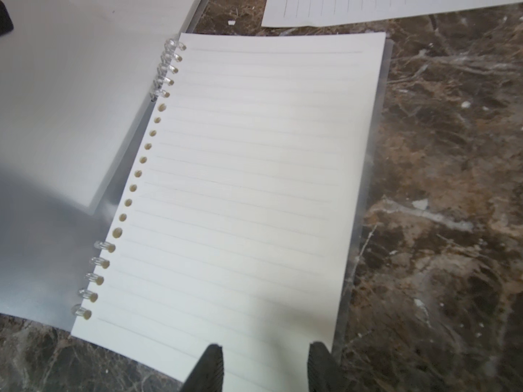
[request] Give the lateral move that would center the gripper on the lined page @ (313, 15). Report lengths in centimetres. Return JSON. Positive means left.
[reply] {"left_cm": -3.2}
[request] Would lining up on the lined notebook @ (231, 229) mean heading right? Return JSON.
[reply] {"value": false}
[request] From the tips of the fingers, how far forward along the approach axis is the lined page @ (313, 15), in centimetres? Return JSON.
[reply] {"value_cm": 14.9}
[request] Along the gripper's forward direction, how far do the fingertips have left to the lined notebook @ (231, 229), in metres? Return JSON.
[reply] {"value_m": 0.062}
